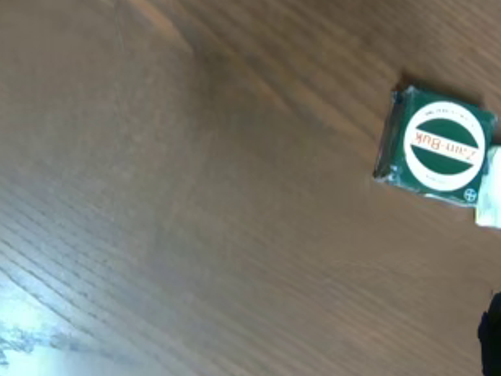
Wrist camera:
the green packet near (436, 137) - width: 6.5 cm.
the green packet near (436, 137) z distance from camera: 33.0 cm.
